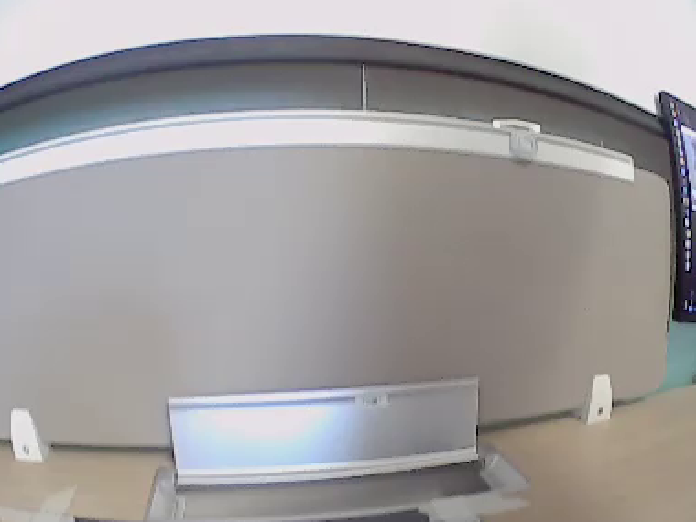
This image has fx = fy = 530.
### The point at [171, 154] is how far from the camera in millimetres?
About 439 mm

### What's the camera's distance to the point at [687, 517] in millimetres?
About 293 mm

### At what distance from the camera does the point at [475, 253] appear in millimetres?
About 499 mm

